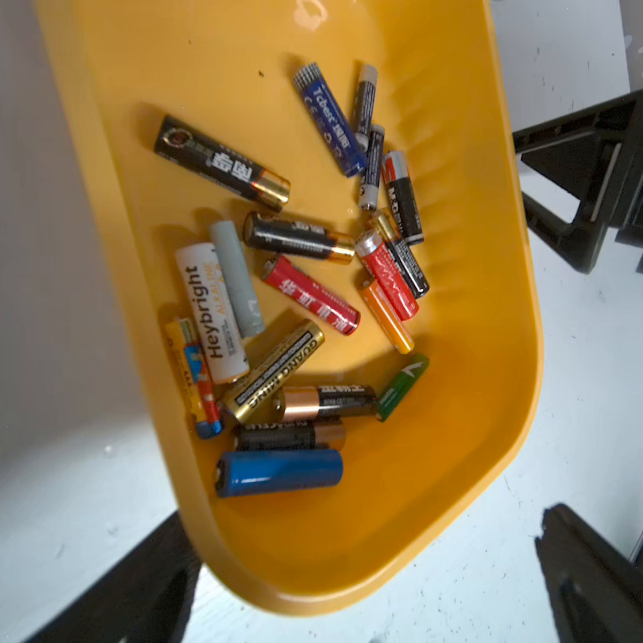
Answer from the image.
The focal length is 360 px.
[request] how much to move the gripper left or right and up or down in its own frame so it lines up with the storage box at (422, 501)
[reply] right 0.7 inches and down 1.3 inches
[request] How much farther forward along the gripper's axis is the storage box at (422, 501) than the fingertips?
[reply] roughly 1.2 inches
